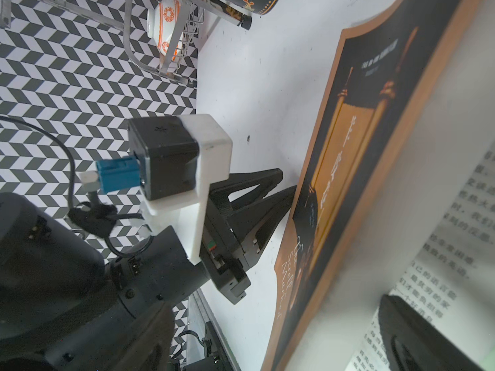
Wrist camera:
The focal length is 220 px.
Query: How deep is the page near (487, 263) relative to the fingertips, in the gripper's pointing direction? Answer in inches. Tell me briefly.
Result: Close to 0.4in.
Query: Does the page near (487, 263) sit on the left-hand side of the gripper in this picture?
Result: No.
